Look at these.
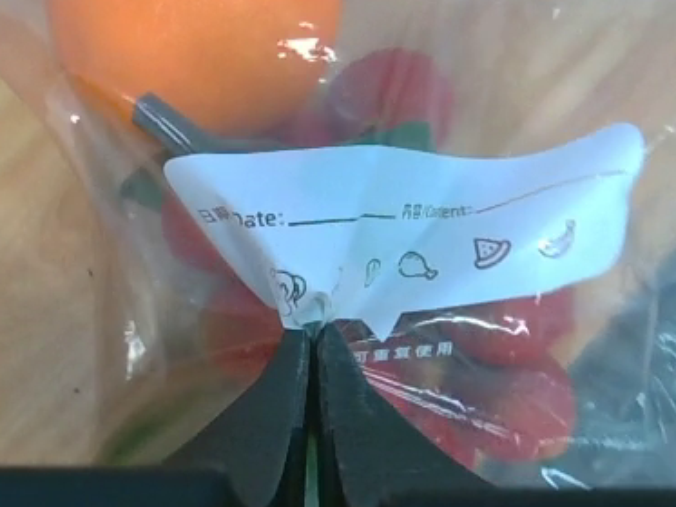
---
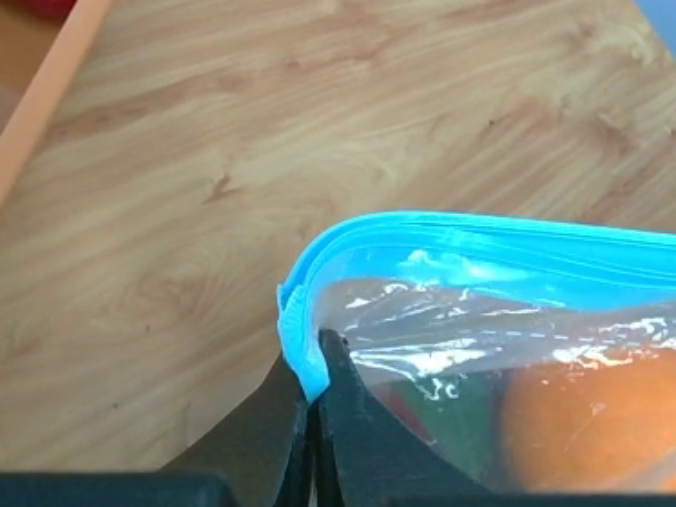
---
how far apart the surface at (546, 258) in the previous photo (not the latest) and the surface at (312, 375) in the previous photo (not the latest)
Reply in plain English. ~6.3cm
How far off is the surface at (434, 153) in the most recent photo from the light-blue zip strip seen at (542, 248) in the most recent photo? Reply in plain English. About 34.0cm, straight-line.
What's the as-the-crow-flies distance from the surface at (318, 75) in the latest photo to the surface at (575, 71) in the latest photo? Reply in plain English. The distance is about 25.5cm.
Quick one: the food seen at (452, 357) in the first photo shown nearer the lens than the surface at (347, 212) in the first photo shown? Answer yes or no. No
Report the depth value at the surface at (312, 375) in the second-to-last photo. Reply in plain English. It's 11.9cm away.
